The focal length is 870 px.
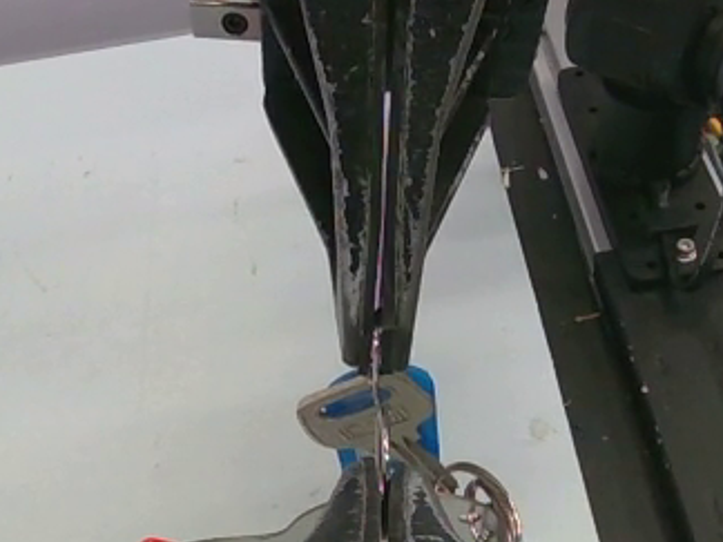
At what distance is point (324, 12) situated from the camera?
150 millimetres

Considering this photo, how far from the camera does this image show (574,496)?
0.417m

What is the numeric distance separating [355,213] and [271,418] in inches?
13.29

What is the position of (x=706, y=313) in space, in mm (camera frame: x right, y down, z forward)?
(190, 23, 474)

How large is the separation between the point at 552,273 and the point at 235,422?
0.209 m

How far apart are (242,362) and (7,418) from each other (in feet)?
0.451

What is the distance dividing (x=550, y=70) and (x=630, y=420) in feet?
0.951

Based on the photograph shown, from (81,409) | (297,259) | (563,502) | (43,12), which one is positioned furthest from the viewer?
(43,12)

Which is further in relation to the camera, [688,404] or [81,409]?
[81,409]

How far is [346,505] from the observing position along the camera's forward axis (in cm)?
11.7

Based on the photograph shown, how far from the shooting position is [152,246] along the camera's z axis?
0.578 m

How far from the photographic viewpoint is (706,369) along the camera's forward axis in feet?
1.477

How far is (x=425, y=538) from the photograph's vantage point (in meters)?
0.102

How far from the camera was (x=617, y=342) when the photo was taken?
48.2 cm

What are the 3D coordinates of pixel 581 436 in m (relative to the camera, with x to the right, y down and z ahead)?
(0.115, 0.086, 0.446)

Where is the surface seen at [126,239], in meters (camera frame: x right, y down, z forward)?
(-0.154, -0.019, 0.585)

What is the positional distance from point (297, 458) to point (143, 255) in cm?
19.3

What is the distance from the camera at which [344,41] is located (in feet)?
0.493

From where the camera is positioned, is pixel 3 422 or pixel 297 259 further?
pixel 297 259

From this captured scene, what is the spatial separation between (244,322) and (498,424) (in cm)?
16.6

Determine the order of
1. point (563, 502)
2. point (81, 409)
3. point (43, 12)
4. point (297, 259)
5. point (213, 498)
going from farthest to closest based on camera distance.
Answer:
point (43, 12) → point (297, 259) → point (81, 409) → point (213, 498) → point (563, 502)

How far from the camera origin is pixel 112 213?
60.5cm

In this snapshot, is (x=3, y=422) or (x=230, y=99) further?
(x=230, y=99)
